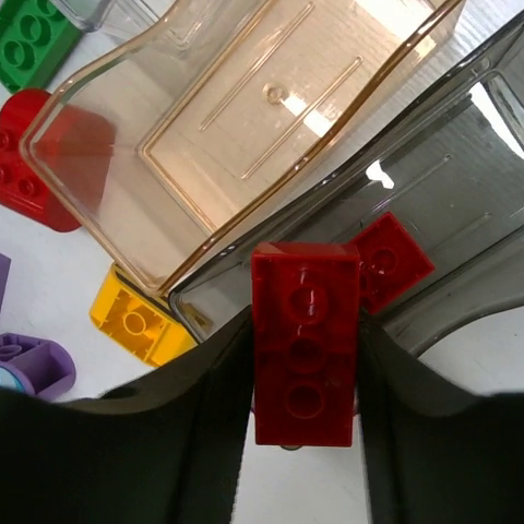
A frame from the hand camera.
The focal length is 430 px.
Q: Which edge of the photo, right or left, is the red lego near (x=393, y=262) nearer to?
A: right
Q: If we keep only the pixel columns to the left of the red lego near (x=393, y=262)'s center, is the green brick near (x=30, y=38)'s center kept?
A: yes
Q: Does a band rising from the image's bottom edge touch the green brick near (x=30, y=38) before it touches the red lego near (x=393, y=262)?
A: no
